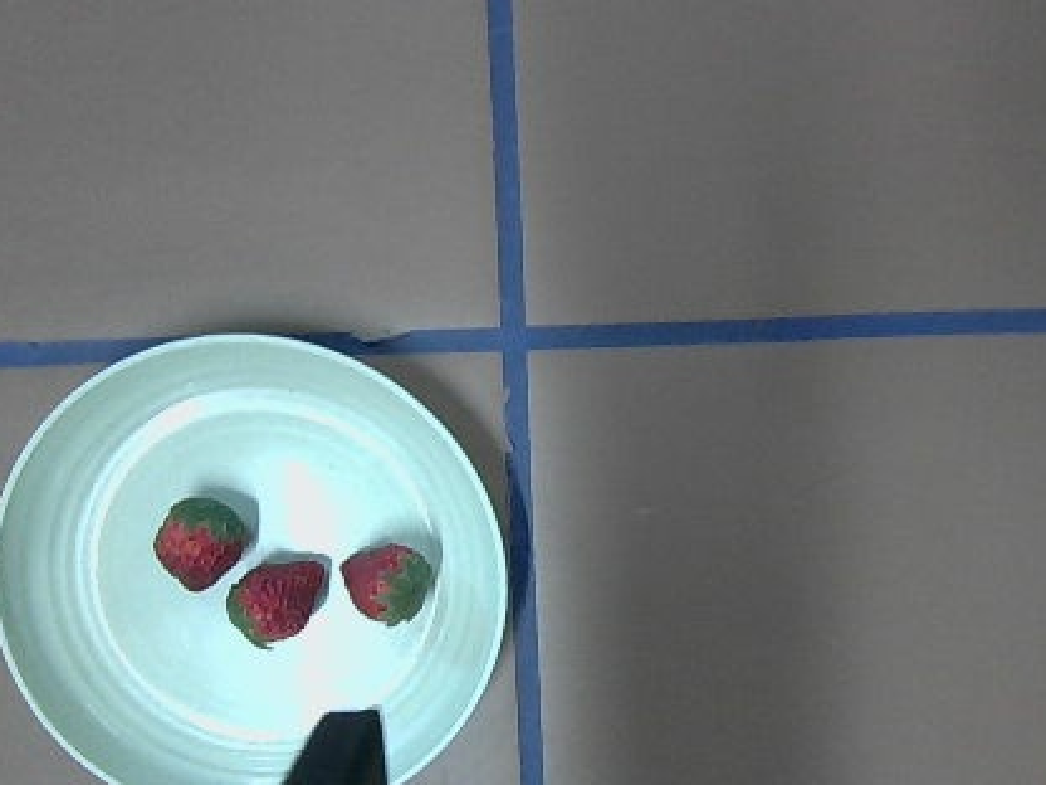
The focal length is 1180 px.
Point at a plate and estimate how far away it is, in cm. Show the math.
Pixel: (126, 690)
Edge pixels: (0, 641), (491, 508)
Span in the image = √((491 - 0)² + (641 - 508)²) = 509 px
Actual span ≈ 19.6 cm
Depth = focal length · actual span / span in the image = 1180 · 19.6 / 509 = 45.4 cm
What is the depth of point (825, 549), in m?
0.49
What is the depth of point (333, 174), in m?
0.46
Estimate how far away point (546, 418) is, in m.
0.48
